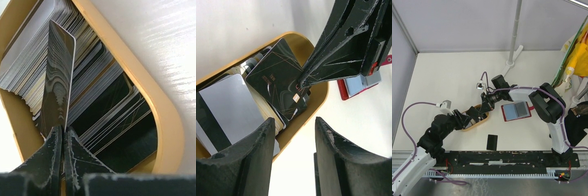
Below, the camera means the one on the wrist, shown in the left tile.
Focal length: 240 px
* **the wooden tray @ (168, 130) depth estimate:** 12 cm.
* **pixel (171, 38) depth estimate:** 16 cm.
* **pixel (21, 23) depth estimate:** 21 cm.
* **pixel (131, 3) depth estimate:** 18 cm.
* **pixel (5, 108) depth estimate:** 18 cm.
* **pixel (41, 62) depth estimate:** 18 cm.
